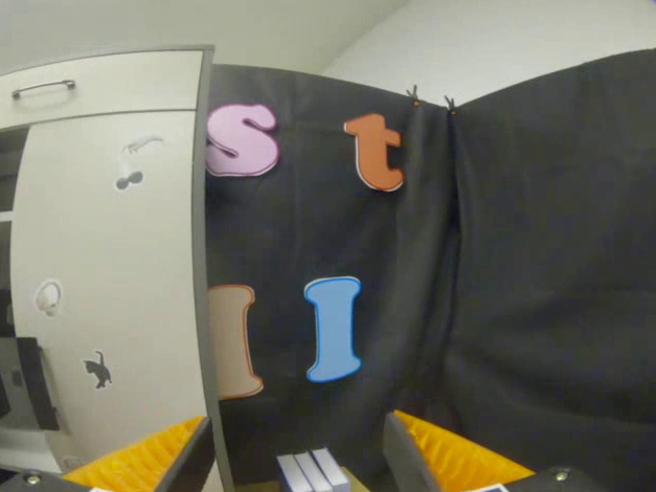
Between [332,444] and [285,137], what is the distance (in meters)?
0.996

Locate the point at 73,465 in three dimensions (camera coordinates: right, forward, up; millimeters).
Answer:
(-352, 271, -339)

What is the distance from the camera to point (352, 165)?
906mm

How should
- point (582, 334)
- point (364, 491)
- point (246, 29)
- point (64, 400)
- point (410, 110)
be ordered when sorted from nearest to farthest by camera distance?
1. point (64, 400)
2. point (582, 334)
3. point (364, 491)
4. point (410, 110)
5. point (246, 29)

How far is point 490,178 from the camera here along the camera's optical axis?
0.952 metres

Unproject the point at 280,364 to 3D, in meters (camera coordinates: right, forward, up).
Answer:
(-0.114, 0.780, -0.333)

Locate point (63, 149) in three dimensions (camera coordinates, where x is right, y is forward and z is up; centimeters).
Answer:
(-35.0, 33.7, 16.4)

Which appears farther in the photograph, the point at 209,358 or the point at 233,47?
the point at 233,47

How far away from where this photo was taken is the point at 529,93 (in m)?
0.844

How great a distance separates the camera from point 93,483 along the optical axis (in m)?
0.061

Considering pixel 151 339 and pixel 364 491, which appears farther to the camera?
pixel 364 491

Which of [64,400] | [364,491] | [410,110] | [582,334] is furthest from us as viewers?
[410,110]

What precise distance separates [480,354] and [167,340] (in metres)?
0.851

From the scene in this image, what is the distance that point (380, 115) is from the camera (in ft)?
3.230

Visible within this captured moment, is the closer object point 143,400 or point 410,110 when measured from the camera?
point 143,400

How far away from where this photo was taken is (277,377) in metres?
0.774

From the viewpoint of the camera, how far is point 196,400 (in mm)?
366

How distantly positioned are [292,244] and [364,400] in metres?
0.537

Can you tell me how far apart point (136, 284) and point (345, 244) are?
587mm

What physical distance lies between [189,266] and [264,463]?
751mm

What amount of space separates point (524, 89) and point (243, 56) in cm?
215.2

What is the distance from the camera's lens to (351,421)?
85.0cm

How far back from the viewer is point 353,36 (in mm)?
2103
